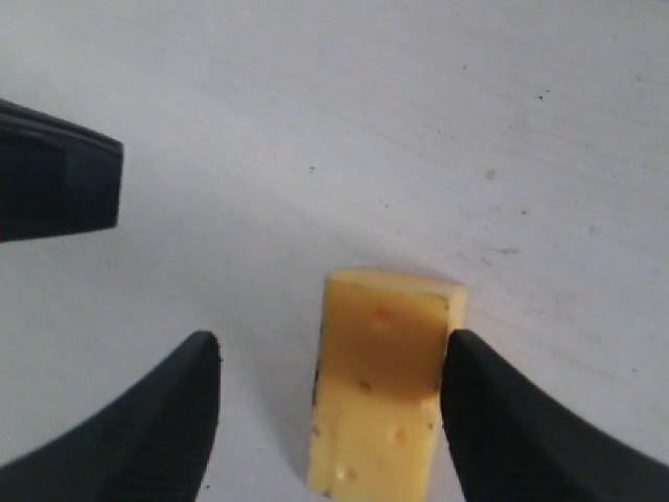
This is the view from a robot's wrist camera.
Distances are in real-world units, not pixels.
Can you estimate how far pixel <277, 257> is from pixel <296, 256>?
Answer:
0.3 inches
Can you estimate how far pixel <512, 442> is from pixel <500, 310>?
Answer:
3.1 inches
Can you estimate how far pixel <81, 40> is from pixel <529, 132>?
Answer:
8.5 inches
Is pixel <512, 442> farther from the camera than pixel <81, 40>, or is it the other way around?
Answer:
Pixel <81, 40>
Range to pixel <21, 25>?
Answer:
10.8 inches
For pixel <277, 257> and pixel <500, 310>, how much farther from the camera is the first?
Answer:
1.0 inches
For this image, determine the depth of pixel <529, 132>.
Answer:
7.0 inches
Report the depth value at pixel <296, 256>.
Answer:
7.2 inches
